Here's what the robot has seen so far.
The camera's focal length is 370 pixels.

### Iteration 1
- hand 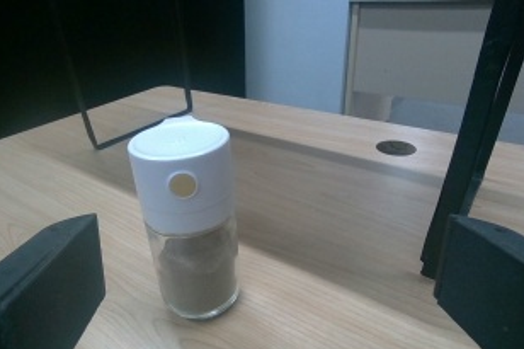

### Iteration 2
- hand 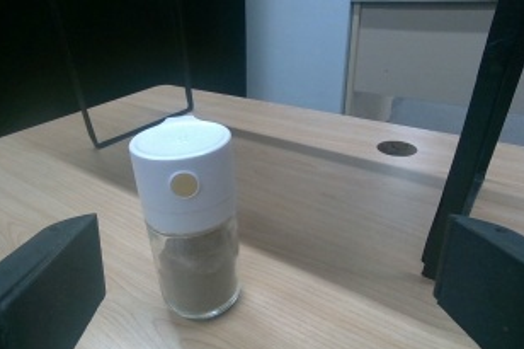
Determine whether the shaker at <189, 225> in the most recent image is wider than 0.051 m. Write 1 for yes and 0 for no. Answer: 1
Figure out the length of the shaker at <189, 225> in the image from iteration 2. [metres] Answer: 0.168
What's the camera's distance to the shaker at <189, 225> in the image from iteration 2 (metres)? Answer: 0.265
